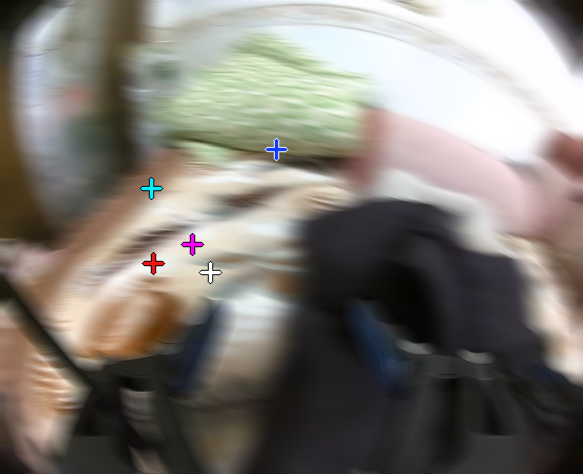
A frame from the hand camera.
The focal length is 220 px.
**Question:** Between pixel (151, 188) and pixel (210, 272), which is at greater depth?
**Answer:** pixel (151, 188)

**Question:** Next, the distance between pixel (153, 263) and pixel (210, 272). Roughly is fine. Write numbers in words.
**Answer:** one hundred millimetres

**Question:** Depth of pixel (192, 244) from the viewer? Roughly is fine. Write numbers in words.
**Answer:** three hundred twenty-two millimetres

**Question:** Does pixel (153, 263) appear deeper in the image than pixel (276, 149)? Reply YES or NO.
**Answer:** NO

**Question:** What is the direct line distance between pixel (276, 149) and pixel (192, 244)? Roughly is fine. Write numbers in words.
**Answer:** two hundred ninety-two millimetres

